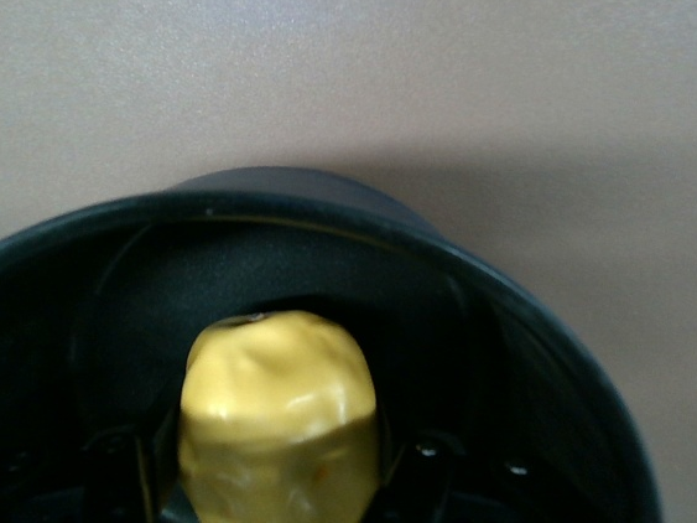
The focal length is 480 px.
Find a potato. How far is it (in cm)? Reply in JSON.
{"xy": [280, 412], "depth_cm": 12.0}
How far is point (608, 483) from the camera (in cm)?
9.9
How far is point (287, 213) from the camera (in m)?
0.078
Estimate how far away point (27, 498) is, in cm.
9.9
